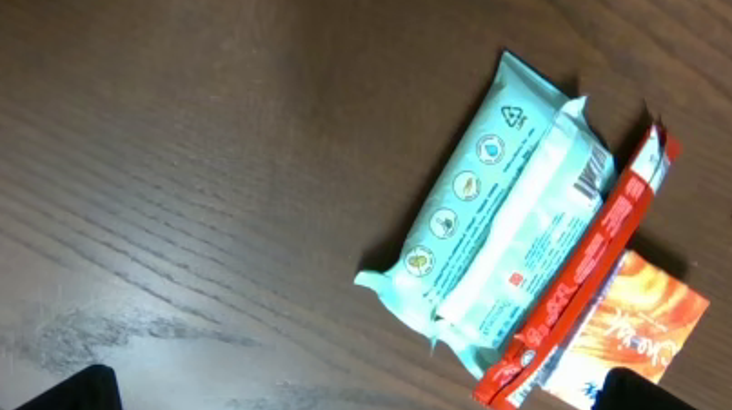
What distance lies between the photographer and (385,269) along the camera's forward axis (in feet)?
0.90

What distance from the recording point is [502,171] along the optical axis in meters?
0.26

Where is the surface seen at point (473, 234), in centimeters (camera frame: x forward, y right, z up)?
(25.3, 4.6, -1.3)

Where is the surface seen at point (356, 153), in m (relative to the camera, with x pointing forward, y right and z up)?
(0.267, -0.004, 0.023)

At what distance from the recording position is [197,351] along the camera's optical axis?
268 mm

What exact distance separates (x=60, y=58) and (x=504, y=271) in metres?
0.21

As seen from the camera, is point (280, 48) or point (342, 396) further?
point (342, 396)

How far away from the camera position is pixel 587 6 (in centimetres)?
27.4

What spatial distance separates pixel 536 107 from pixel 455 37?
0.05 meters

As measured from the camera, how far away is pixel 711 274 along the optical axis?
300 millimetres

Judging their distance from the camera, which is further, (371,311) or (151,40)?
(371,311)

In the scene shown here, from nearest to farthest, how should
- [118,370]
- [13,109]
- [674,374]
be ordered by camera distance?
[13,109] < [118,370] < [674,374]

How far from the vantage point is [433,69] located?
0.27 m

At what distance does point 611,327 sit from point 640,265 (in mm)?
30

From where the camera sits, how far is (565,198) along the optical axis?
258 mm

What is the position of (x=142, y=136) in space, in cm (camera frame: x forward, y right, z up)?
(25.3, -9.7, 3.0)

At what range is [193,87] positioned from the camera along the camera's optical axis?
0.25 metres

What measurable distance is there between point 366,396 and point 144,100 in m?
0.17

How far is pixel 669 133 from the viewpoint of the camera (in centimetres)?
28.8

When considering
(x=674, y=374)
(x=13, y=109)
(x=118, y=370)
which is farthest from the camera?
(x=674, y=374)

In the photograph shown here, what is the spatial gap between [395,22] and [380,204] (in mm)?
82

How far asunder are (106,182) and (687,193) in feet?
0.90

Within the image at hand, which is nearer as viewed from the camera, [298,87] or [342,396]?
[298,87]
